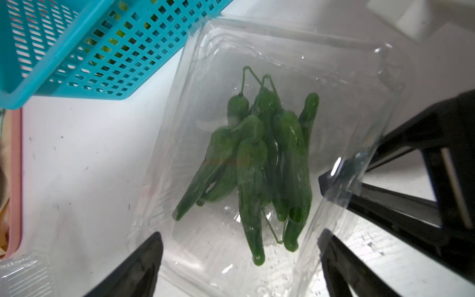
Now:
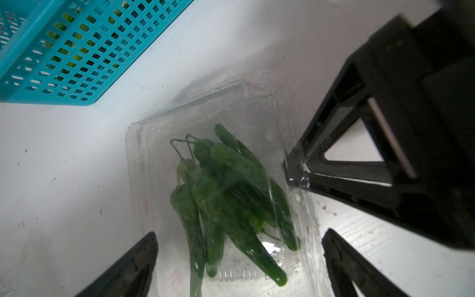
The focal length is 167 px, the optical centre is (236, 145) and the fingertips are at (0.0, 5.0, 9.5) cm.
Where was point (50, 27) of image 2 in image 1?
[97, 25]
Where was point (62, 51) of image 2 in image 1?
[105, 49]
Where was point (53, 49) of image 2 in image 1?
[97, 47]
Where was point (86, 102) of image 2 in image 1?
[121, 97]
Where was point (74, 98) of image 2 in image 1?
[110, 93]
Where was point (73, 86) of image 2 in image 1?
[111, 82]
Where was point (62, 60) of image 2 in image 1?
[104, 57]
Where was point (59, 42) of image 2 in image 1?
[104, 40]
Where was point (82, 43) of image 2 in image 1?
[124, 41]
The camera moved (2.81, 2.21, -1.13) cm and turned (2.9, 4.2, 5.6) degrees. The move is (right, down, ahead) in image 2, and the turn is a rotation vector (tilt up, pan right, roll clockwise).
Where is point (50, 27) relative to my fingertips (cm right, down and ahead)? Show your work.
Same point in image 1: (97, 25)
Lens distortion: small
Corrected for the turn = (97, 25) rotated by (-2.9, -4.2, -5.6) degrees = (69, 45)
Parallax in x = 69 − 50 = 19 px
Pixels from centre = 69 − 236 = -167 px
Depth = (focal length × move right − pixels from centre × move ahead) ÷ parallax = (167 × 2.81 − (-167) × (-1.13)) ÷ 19 = (469.27 − 188.71) ÷ 19 = 280.56 ÷ 19 = 14.8 cm
Right of the camera ≈ -16.6 cm
Down from the camera ≈ -9.9 cm
From the fingertips = (right, down, depth) − fingertips = (-16.6, -9.9, 14.8) − (0.0, 5.0, 9.5) = (-16.6, -14.9, 5.3) cm
If I closed now, would that point be between the fingertips? no
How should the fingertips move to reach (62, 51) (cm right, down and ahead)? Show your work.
Same point in image 1: (105, 49)
Lens distortion: small
Corrected for the turn = (105, 49) rotated by (-2.9, -4.2, -5.6) degrees = (79, 68)
Parallax in x = 79 − 62 = 17 px
Pixels from centre = 79 − 236 = -157 px
Depth = (focal length × move right − pixels from centre × move ahead) ÷ parallax = (167 × 2.81 − (-157) × (-1.13)) ÷ 17 = (469.27 − 177.41) ÷ 17 = 291.86 ÷ 17 = 17.2 cm
Right of the camera ≈ -18.1 cm
Down from the camera ≈ -9.2 cm
From the fingertips = (right, down, depth) − fingertips = (-18.1, -9.2, 17.2) − (0.0, 5.0, 9.5) = (-18.1, -14.2, 7.7) cm
If I closed now, would that point be between the fingertips? no
